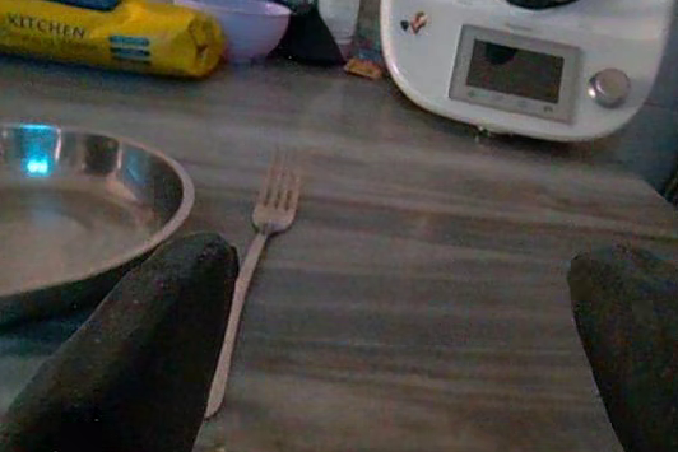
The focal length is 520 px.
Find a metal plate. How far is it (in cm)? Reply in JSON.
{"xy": [50, 210], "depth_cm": 25.7}
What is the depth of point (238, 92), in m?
0.509
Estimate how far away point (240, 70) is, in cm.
57.9
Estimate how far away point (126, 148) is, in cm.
28.2
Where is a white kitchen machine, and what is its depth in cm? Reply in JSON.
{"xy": [526, 35], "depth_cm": 51.4}
